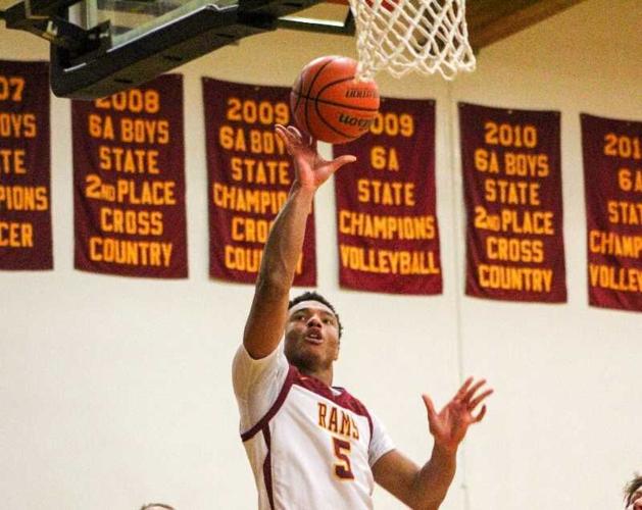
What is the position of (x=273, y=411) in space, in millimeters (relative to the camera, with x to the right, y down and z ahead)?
(-178, 582, 5293)

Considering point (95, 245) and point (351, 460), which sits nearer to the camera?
point (351, 460)

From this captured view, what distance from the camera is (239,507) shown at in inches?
389

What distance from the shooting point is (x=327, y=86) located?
221 inches

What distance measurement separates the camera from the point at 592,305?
11312 millimetres

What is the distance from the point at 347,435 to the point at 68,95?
6.52 feet

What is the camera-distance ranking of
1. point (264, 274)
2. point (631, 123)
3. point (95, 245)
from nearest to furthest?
point (264, 274) → point (95, 245) → point (631, 123)

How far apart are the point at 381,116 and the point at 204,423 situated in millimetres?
2789

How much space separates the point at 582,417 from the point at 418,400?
1388 mm

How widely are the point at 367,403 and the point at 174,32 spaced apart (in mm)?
5160

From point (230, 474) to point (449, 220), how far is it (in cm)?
267

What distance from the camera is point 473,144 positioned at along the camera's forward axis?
11.2 m

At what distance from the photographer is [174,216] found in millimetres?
10125

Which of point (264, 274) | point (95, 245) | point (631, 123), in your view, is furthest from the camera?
point (631, 123)

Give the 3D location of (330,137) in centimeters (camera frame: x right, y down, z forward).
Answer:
(4, -46, 561)

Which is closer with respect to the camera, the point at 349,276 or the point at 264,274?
the point at 264,274

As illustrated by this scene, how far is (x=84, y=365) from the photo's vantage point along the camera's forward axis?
9.68 m

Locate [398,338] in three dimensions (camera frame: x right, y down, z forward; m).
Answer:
(0.58, 0.62, 10.66)

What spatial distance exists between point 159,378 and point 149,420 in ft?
0.99

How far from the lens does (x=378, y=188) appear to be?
10.8 m

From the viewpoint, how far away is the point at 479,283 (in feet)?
36.0

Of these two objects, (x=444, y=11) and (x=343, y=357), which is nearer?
(x=444, y=11)

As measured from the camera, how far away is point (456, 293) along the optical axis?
430 inches
